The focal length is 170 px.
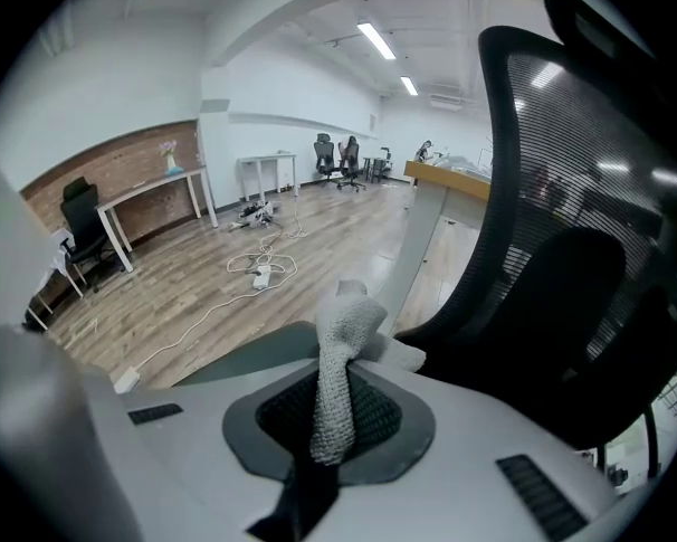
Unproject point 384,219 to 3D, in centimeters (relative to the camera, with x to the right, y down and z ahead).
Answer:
(63.0, -70.0, 220.2)

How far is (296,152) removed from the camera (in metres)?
3.042

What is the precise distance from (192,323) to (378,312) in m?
1.127

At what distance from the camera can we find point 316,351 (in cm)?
11.6

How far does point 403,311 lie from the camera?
95.5 cm

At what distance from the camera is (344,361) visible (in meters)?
0.093

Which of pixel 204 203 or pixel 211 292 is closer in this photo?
pixel 211 292

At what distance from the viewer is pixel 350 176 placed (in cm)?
342.9

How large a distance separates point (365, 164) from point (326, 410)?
5577 mm

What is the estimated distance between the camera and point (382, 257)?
1422 mm

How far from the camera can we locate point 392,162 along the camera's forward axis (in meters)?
4.990

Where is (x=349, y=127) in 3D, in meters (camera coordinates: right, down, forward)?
(0.298, -3.828, 3.739)

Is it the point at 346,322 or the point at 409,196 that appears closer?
the point at 346,322

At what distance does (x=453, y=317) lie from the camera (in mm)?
172

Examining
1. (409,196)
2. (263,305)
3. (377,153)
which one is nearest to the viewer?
(263,305)

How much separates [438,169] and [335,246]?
1.345m

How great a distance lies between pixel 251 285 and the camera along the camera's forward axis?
1.060 metres

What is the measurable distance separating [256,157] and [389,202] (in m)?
2.363

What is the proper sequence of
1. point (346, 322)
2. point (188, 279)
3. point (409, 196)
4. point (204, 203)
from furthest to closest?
point (409, 196)
point (204, 203)
point (188, 279)
point (346, 322)

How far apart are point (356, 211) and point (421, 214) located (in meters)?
2.267

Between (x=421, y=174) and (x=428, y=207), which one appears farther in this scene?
(x=428, y=207)

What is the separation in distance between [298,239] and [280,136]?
2.501m

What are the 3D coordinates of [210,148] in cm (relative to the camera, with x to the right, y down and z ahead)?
(-177.6, -174.1, 170.8)
